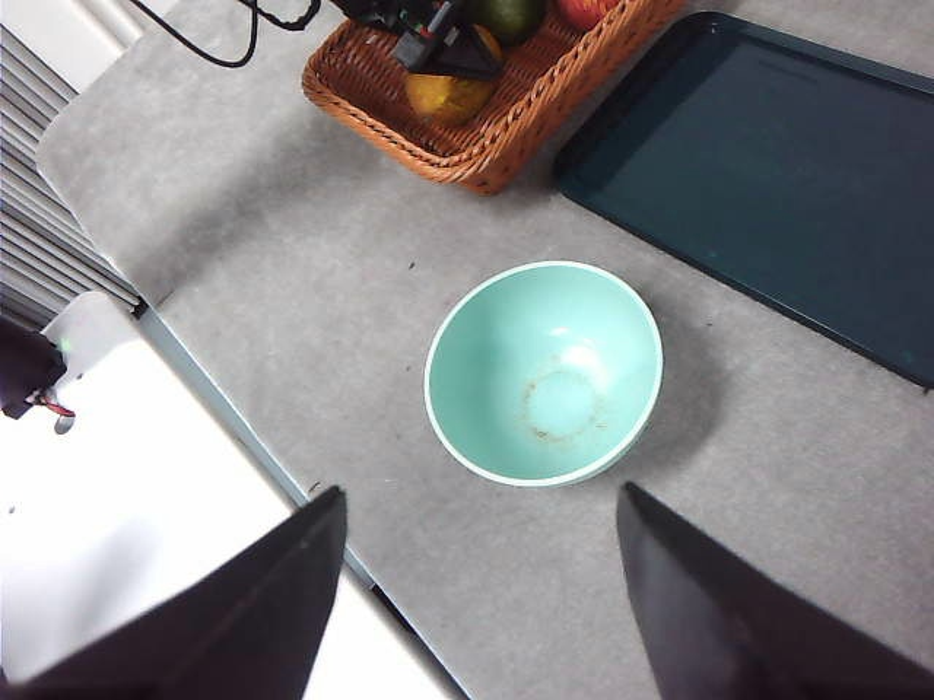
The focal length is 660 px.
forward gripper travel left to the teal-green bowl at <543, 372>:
10 in
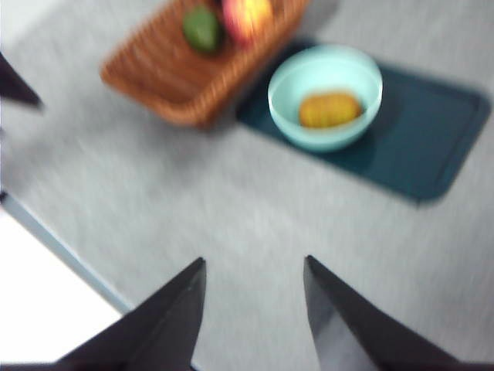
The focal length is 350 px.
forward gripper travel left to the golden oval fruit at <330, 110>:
11 in
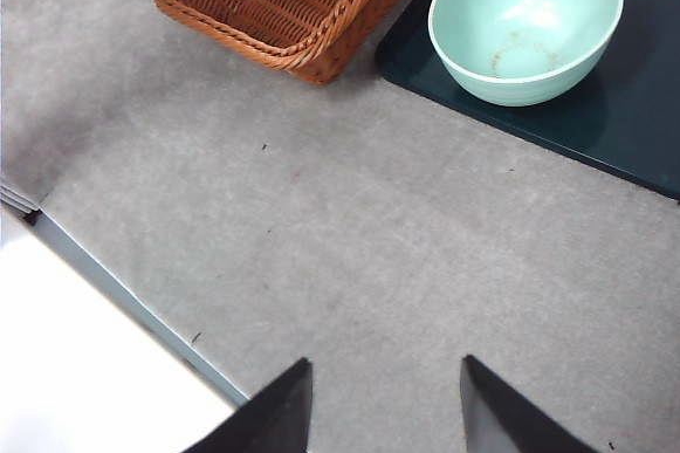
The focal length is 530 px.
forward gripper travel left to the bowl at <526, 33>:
12 in
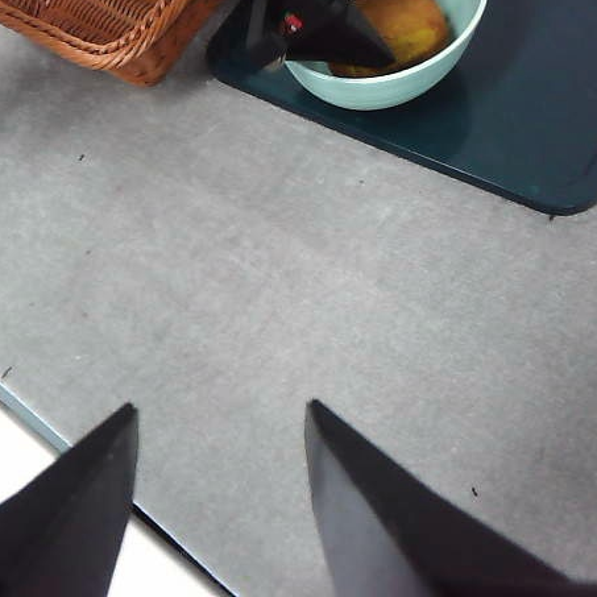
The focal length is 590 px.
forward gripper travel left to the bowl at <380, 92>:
9 in
